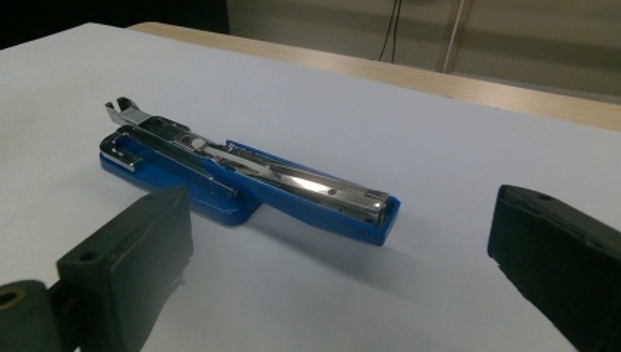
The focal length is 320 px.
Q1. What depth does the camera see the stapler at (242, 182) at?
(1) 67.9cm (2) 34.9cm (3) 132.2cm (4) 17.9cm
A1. 4

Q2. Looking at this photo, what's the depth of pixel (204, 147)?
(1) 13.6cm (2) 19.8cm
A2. 2

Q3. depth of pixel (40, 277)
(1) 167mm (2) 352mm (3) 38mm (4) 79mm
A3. 1

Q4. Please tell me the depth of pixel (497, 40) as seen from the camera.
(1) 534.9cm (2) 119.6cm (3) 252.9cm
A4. 2

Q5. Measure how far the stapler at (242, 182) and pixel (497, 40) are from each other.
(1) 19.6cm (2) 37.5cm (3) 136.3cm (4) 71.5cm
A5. 3

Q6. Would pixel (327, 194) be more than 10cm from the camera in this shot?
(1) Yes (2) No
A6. 1

